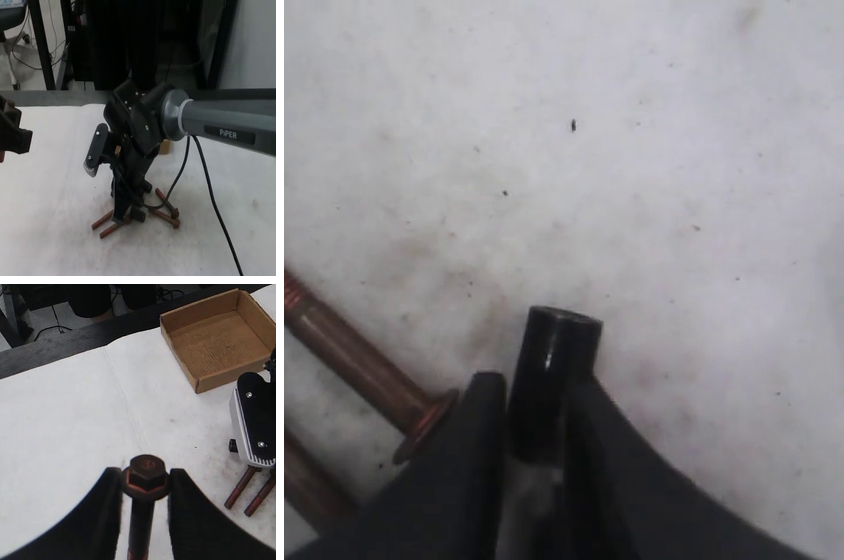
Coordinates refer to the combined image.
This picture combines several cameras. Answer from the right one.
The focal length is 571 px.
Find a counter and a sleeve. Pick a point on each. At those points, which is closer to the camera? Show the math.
Counter: pixel (721, 175), depth: about 14.7 cm
Sleeve: pixel (555, 363), depth: about 12.3 cm
Depths: 12.3 < 14.7
Closer to the camera: sleeve
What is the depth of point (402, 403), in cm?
12.3
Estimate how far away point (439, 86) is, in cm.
13.6
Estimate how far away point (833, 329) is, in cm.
15.2
